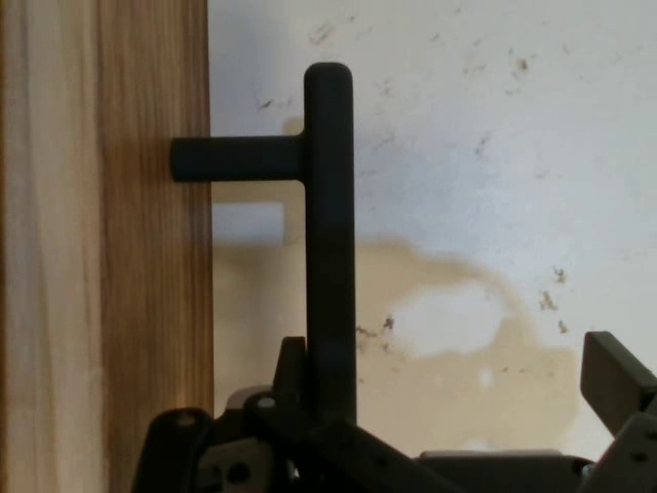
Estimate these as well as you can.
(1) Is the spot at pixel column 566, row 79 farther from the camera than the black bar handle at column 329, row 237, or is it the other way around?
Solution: the spot at pixel column 566, row 79
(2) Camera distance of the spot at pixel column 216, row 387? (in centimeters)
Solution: 25.8 centimeters
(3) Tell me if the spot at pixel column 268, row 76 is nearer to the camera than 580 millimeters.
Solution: yes
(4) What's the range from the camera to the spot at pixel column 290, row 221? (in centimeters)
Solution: 25.5 centimeters
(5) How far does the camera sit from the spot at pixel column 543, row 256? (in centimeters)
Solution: 24.9 centimeters
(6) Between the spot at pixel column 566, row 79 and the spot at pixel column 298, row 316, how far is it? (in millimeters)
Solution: 143 millimeters
